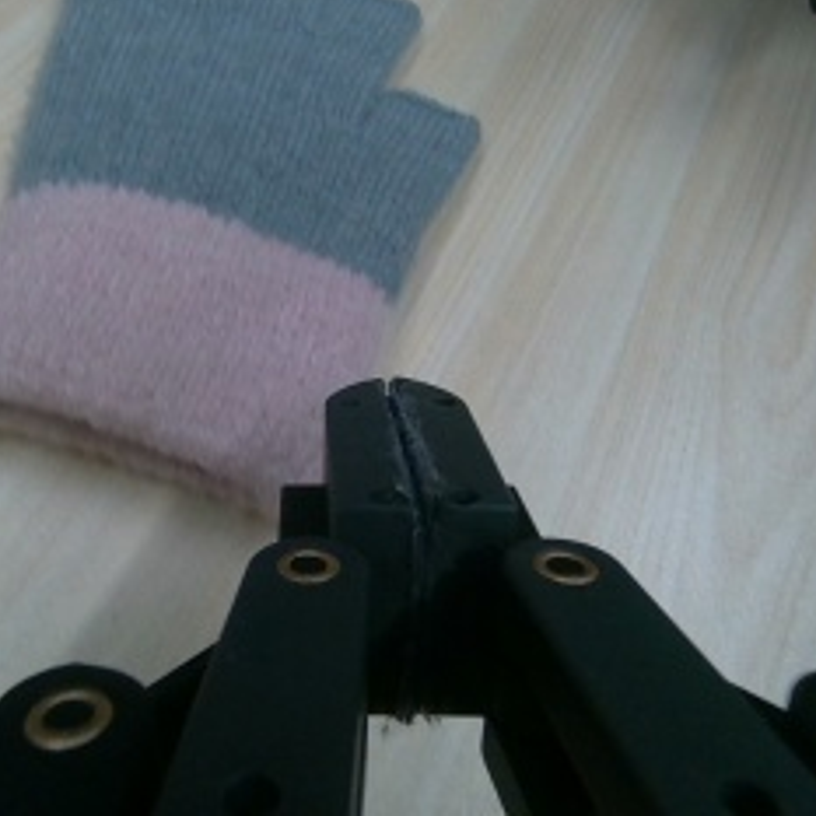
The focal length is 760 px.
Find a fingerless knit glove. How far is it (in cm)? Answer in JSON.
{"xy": [194, 239], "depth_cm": 16.2}
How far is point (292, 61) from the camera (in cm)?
19.4
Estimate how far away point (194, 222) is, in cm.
16.5
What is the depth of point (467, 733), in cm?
13.2
